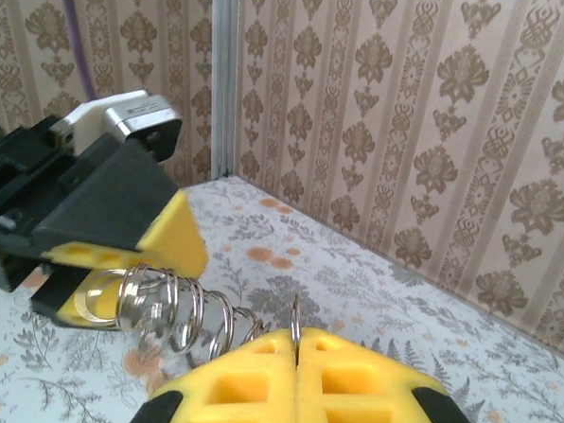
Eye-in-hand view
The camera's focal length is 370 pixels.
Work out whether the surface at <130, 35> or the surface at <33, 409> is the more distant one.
surface at <130, 35>
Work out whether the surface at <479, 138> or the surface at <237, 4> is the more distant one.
surface at <237, 4>
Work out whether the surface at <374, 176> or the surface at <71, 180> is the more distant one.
surface at <374, 176>
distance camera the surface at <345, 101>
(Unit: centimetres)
62.6
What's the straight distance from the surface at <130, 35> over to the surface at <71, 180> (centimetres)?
62.7
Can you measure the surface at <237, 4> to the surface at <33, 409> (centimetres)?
74.7
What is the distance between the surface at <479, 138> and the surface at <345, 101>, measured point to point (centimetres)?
22.9
